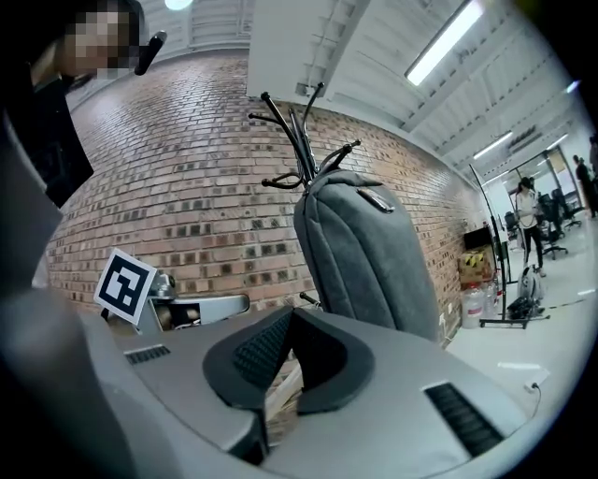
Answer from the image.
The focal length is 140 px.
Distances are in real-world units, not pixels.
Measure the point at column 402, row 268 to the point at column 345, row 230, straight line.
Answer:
90 mm
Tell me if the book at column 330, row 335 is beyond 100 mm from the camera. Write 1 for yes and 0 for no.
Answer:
Not found
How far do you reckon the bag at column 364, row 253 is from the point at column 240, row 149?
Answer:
848 mm
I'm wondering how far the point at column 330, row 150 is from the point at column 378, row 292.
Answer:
986 mm
